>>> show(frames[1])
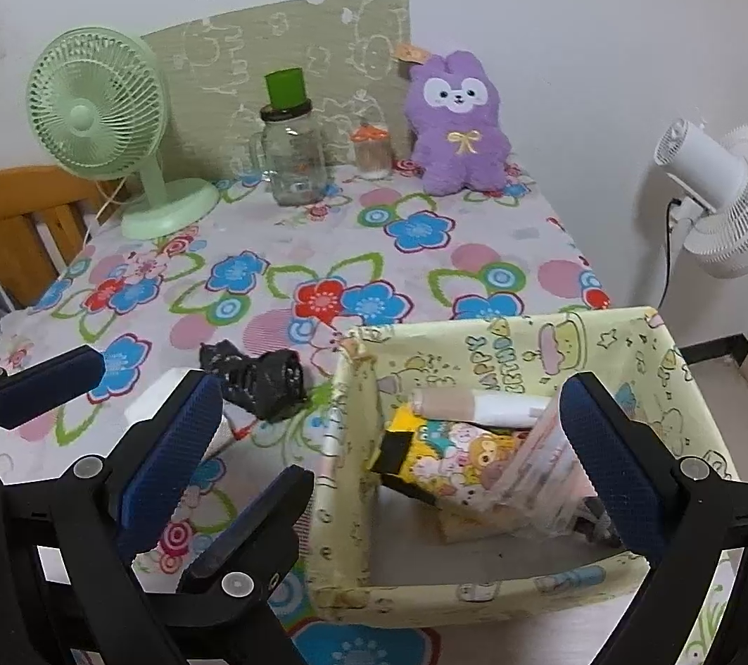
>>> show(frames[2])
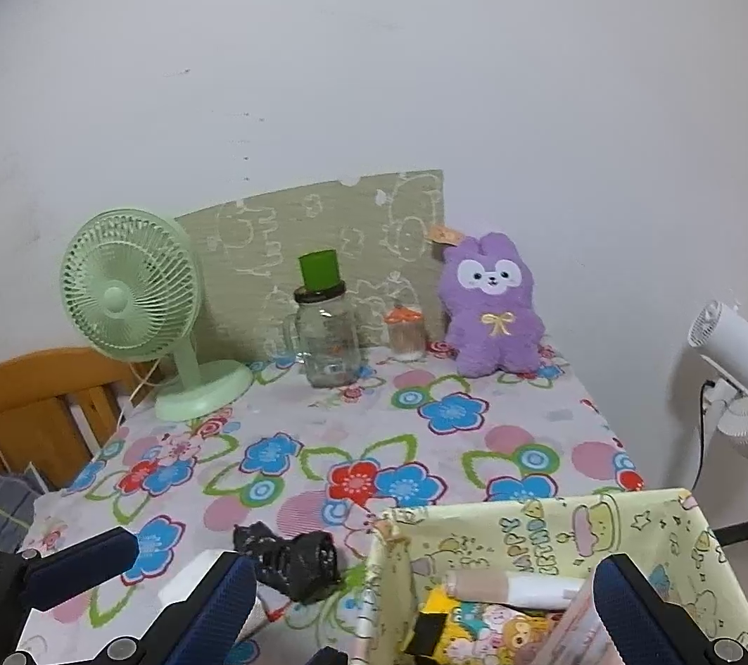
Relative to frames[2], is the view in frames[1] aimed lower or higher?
lower
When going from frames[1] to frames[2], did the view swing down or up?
up
